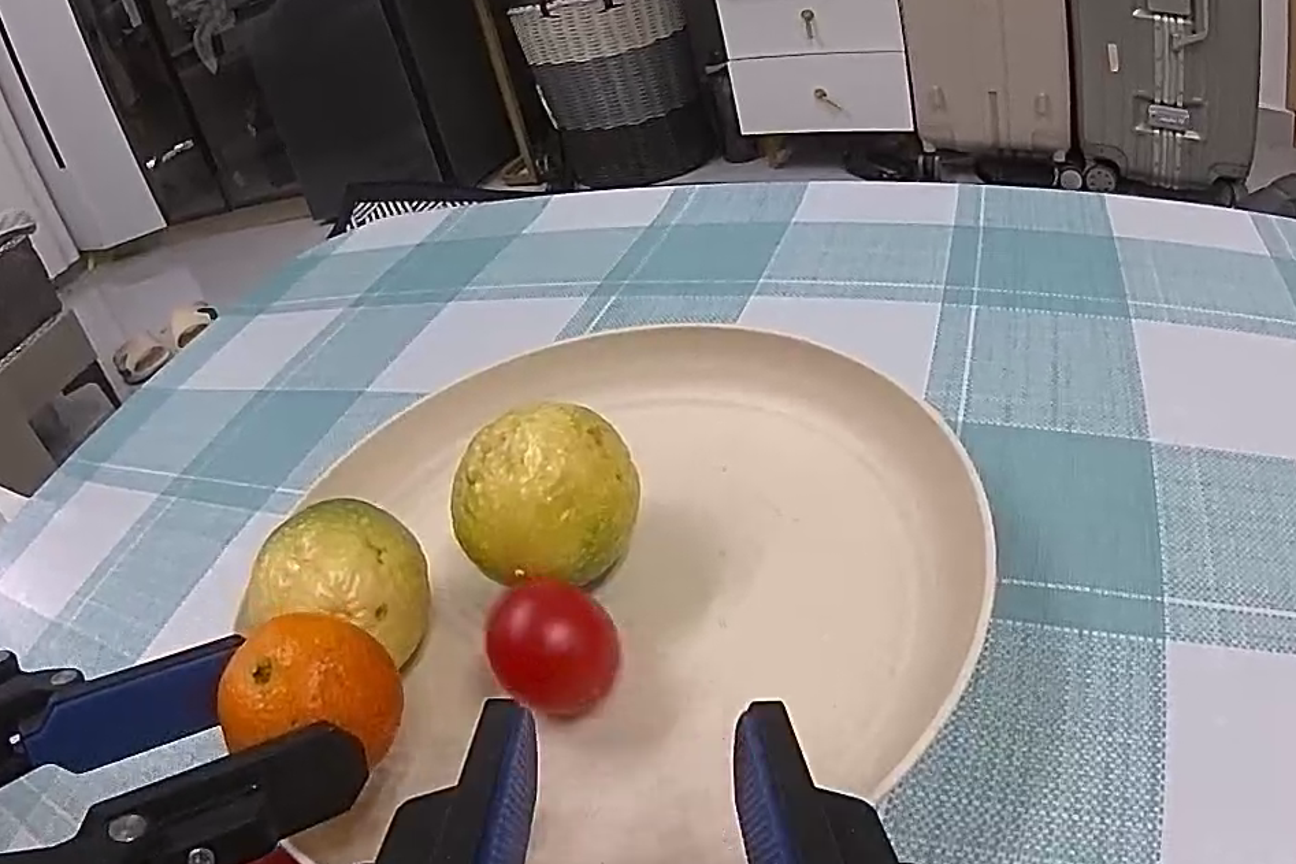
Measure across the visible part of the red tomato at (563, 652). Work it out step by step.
Actual span ≈ 3.2 cm
Edges: (489, 615), (615, 678)
Span in the image = sqrt((615 - 489)^2 + (678 - 615)^2) = 141 px
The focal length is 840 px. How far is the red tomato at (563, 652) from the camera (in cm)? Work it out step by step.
Depth = focal length * actual span / span in the image = 840 * 3.2 / 141 = 19.1 cm
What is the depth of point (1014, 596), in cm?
19.7
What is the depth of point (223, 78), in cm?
208.8
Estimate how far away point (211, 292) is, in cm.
210.9
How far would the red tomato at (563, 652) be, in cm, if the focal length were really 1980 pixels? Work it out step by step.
Depth = focal length * actual span / span in the image = 1980 * 3.2 / 141 = 44.9 cm
